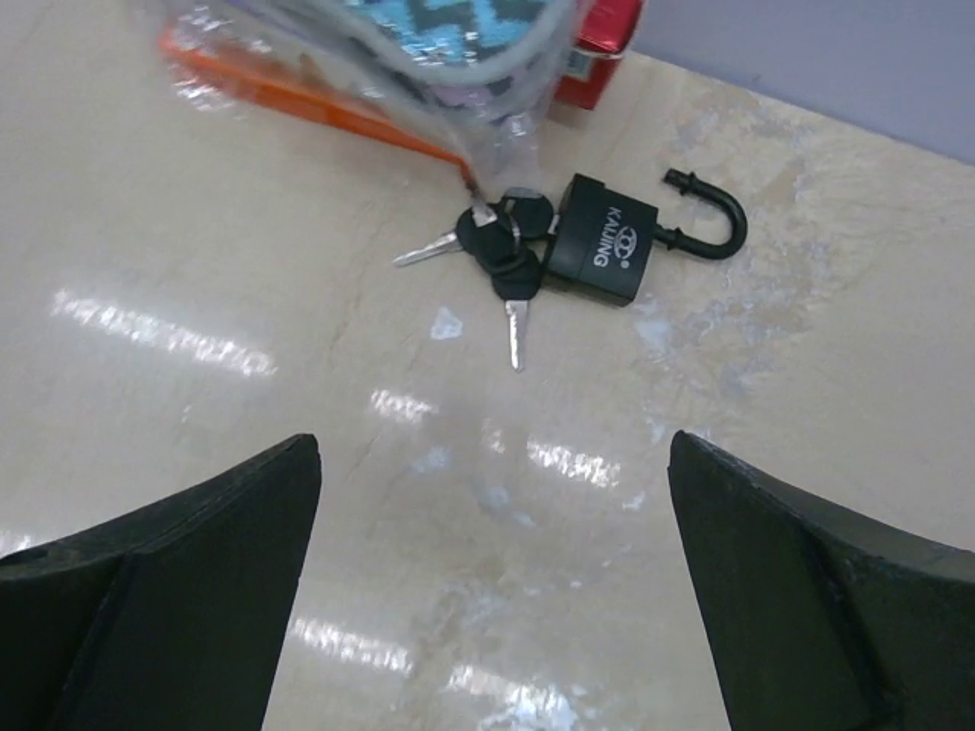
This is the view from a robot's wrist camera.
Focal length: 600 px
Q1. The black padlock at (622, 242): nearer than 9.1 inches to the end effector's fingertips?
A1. Yes

